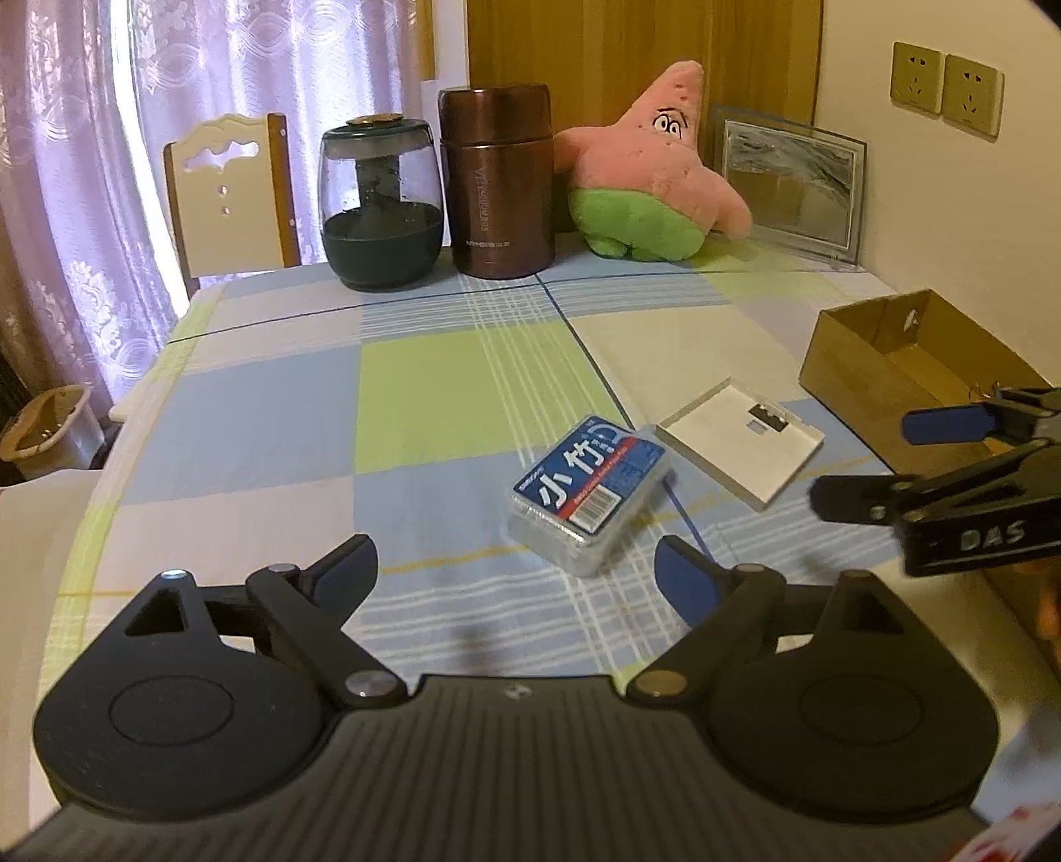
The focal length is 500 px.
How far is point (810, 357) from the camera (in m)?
0.32
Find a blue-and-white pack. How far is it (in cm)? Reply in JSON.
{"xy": [576, 501], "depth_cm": 22.6}
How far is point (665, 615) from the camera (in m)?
0.21
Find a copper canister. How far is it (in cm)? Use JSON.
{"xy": [495, 130], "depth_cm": 38.9}
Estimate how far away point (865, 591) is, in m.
0.07
